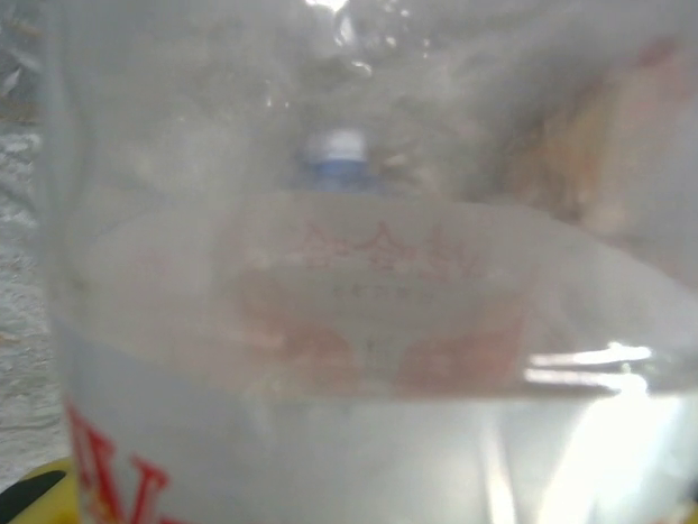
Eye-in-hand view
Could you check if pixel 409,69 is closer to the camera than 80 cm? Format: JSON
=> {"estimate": true}
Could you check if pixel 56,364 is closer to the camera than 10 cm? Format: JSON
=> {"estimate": false}
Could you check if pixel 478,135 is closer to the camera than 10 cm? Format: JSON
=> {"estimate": false}
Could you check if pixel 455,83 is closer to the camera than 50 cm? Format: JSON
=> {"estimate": true}
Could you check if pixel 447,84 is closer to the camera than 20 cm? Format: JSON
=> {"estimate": false}
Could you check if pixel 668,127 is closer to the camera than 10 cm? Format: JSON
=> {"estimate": false}
